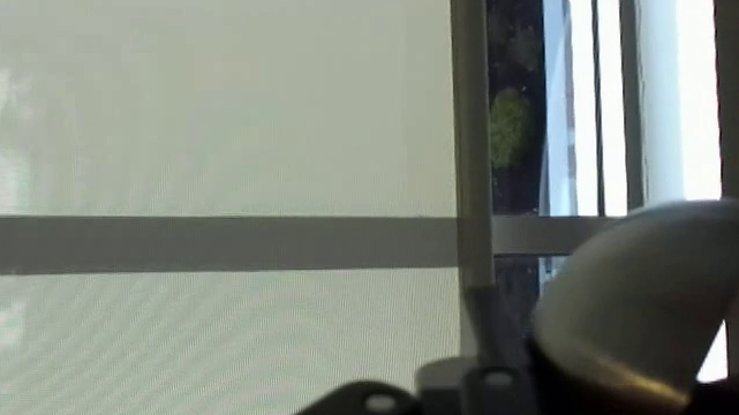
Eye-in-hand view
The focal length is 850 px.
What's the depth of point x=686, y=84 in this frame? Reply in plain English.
Measured from the camera, point x=686, y=84 is 100.6 cm away.
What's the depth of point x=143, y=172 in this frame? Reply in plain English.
Measured from the camera, point x=143, y=172 is 83.3 cm away.
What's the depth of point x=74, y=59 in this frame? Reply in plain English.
Measured from the camera, point x=74, y=59 is 82.5 cm away.
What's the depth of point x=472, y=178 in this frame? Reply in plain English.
Measured from the camera, point x=472, y=178 is 93.3 cm away.
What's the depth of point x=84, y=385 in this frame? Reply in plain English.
Measured from the camera, point x=84, y=385 is 80.1 cm away.
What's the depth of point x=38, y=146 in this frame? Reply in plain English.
Measured from the camera, point x=38, y=146 is 80.8 cm away.
